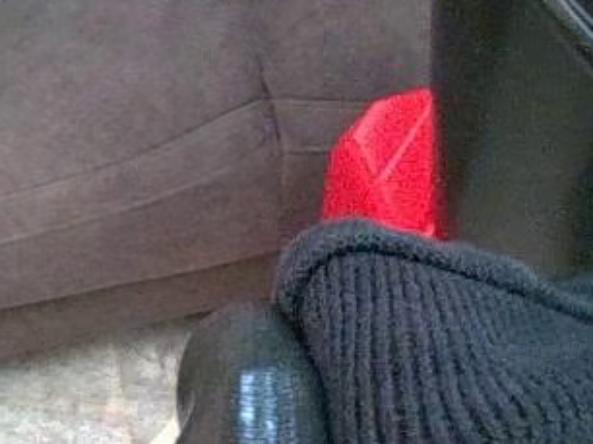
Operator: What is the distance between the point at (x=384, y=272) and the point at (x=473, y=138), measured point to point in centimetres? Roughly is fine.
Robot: 35
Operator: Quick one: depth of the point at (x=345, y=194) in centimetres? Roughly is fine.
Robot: 61
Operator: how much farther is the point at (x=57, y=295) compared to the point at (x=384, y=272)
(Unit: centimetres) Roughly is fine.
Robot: 65
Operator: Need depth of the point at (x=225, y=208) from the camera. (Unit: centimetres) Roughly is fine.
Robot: 69
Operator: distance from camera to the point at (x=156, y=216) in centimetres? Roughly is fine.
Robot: 67
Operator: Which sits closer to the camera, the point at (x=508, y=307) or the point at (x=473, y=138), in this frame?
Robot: point at (x=508, y=307)
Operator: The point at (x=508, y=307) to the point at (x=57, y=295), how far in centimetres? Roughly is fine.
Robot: 70
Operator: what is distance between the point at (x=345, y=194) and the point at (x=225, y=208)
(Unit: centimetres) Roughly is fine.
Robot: 13
